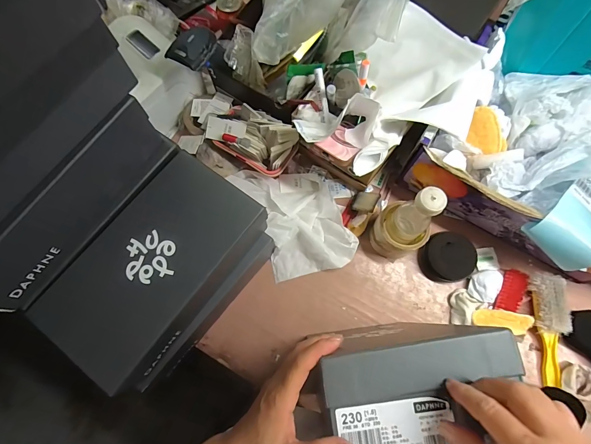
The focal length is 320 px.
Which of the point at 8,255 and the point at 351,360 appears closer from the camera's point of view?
the point at 351,360

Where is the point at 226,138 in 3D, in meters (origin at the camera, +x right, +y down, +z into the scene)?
(-0.134, -0.162, 0.613)

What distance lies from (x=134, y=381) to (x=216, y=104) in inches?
20.88

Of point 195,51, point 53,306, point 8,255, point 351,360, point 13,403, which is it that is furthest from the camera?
point 13,403

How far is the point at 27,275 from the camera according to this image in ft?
1.272

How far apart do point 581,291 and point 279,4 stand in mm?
759

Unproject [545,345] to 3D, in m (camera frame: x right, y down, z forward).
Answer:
(0.437, 0.215, 0.555)

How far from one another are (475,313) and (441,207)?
23.5cm

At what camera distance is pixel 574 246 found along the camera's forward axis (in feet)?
1.559

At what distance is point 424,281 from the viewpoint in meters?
0.601

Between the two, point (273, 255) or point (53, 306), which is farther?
point (273, 255)

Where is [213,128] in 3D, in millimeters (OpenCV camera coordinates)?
(-163, -186, 630)

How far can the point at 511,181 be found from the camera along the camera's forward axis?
1.732 ft

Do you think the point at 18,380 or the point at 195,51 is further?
the point at 18,380

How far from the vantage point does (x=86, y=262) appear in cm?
43.6

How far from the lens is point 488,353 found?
0.936 ft

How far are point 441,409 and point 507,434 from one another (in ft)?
0.209

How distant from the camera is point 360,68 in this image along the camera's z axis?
56.9cm

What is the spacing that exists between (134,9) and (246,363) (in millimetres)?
744

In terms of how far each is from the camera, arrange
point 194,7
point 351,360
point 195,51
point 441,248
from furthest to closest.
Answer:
point 194,7 > point 441,248 > point 195,51 > point 351,360

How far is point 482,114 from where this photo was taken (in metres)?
0.553

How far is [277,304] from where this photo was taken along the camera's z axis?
1.941 feet

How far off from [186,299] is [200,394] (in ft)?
3.347
